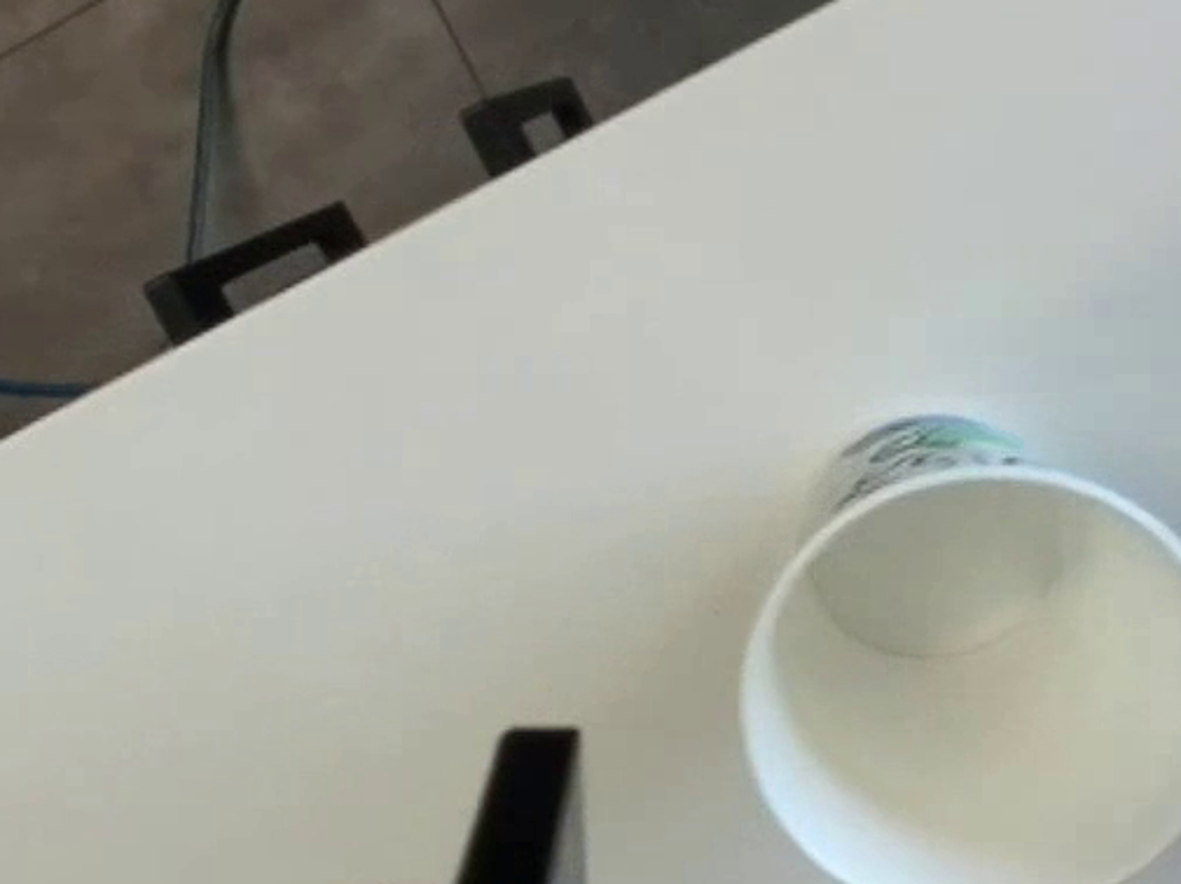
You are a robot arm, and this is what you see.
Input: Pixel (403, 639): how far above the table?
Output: approximately 0.000 meters
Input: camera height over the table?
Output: approximately 0.401 meters
